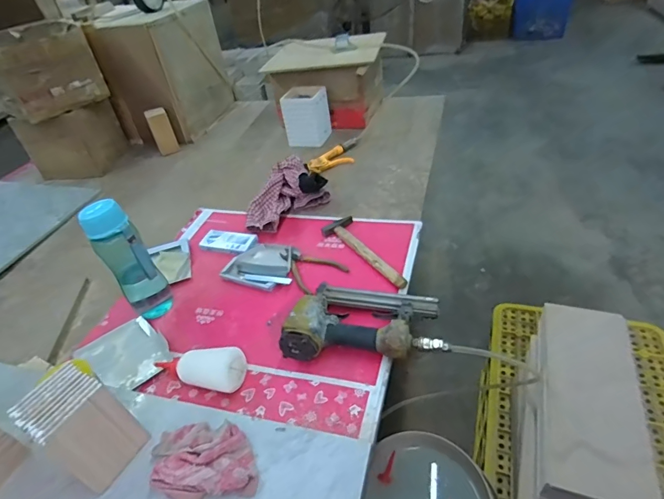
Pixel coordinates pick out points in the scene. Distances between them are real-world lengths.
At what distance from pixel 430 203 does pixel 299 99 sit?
3.531 ft

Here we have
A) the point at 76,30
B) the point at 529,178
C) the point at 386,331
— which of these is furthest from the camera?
the point at 529,178

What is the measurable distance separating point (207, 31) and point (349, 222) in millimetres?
950

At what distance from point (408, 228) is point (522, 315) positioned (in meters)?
0.494

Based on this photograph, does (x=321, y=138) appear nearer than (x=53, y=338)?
No

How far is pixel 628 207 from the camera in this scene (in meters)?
1.895

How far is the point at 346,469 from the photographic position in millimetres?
518

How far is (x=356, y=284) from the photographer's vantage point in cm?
78.9

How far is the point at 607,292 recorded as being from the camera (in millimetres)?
1658

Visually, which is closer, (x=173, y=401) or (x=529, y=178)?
(x=173, y=401)

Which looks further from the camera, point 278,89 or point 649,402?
point 278,89

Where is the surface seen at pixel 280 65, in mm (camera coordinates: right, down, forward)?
(-163, -586, 1330)

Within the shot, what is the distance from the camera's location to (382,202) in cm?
99.0

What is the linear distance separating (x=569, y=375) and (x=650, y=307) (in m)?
1.111

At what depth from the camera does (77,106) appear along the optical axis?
119.0cm

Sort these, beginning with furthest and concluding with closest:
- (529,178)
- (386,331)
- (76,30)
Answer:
(529,178) → (76,30) → (386,331)

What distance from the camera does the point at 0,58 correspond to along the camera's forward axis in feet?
3.382

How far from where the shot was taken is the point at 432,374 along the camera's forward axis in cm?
134.8

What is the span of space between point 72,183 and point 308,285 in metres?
0.895

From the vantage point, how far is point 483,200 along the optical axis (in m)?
2.154

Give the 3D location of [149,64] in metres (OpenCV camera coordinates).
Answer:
(-0.549, -0.555, 1.252)

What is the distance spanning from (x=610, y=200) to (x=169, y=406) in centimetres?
203.5

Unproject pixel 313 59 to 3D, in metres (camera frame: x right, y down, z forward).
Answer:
(-0.059, -0.597, 1.314)
